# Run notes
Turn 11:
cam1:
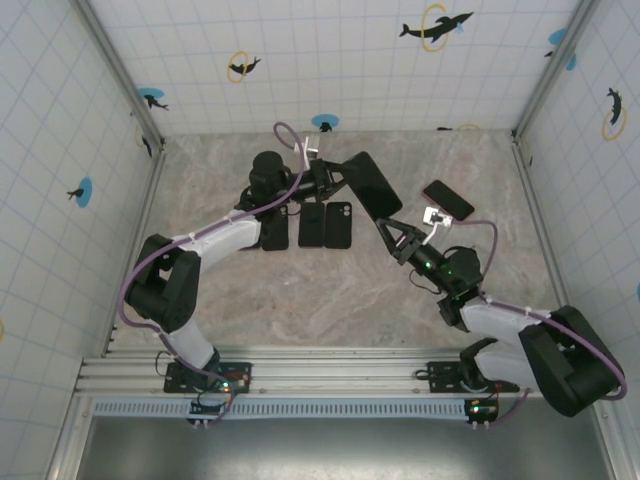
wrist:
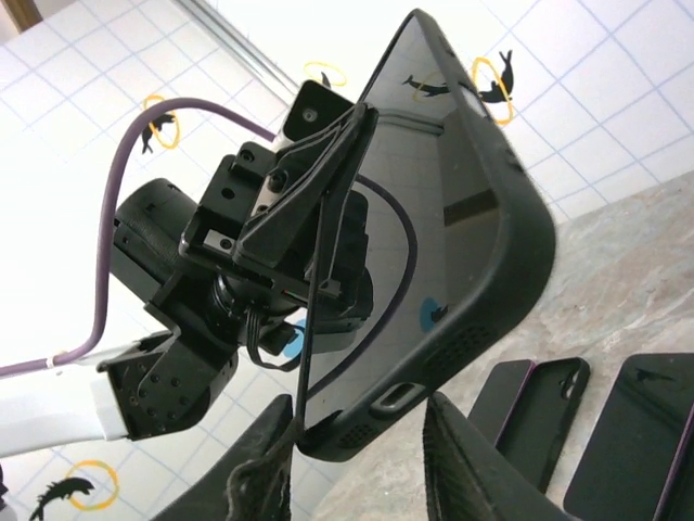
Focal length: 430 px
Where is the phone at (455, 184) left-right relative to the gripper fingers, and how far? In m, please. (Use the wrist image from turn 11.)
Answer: right 0.017 m
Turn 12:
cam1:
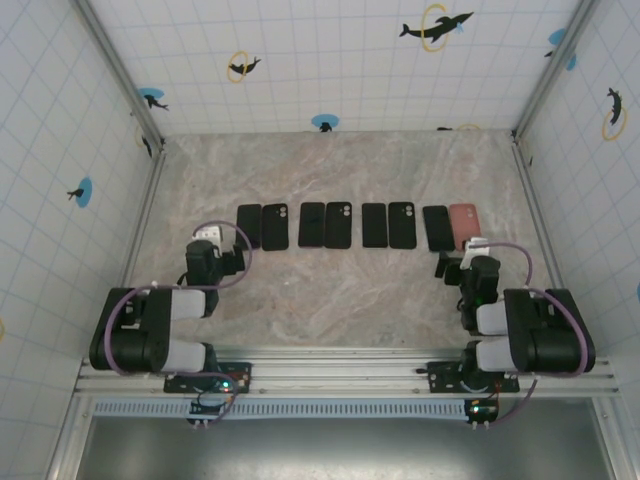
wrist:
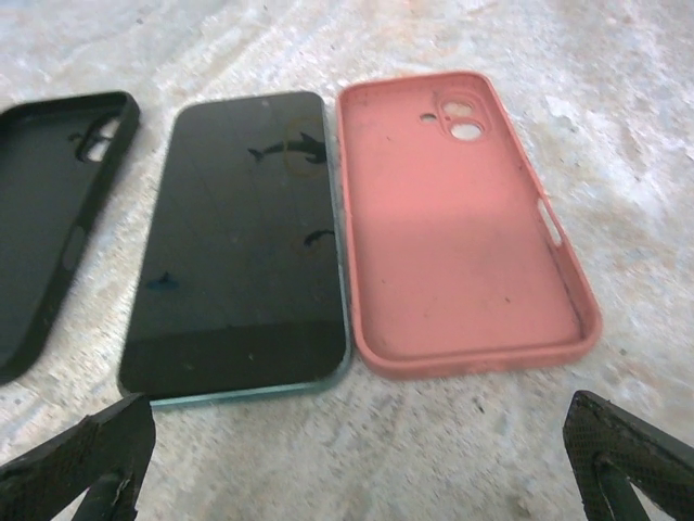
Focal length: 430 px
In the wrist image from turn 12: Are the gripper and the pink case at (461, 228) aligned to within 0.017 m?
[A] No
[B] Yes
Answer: A
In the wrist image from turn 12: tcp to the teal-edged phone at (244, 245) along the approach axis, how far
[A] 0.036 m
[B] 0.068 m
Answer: B
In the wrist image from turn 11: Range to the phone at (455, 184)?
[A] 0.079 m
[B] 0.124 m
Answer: A
